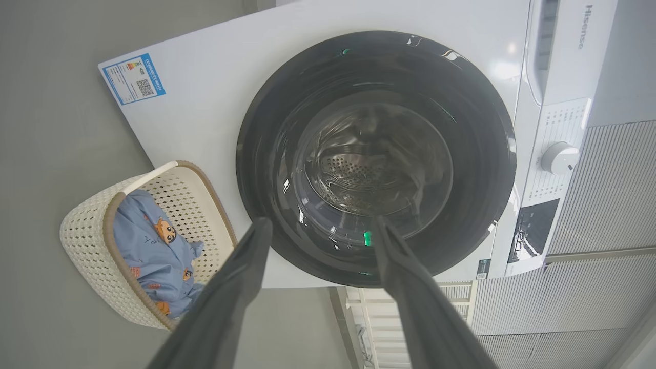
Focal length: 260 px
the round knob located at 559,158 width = 53 millimeters
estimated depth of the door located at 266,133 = 408 millimeters
